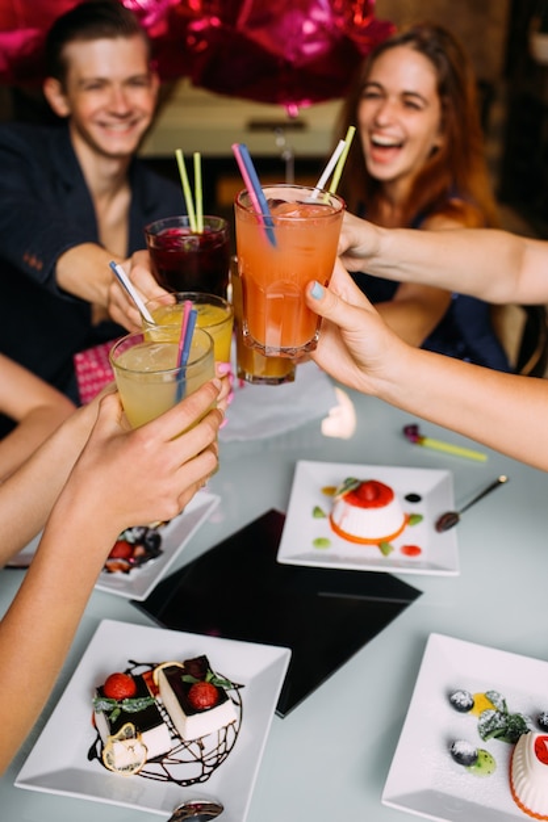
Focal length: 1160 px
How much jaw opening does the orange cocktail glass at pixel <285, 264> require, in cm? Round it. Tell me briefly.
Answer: 9 centimeters wide.
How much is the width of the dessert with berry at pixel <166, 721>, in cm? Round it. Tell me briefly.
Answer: About 13 centimeters, judging by the image.
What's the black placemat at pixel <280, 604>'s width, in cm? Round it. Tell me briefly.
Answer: Around 24 centimeters across.
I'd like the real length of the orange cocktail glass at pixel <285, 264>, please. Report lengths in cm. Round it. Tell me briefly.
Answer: Around 16 centimeters, longest side.
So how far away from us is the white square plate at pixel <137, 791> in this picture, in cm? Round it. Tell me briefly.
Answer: 101 centimeters from the camera.
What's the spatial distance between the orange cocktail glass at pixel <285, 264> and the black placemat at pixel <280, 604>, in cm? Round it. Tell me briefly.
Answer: Straight line: 37 centimeters.
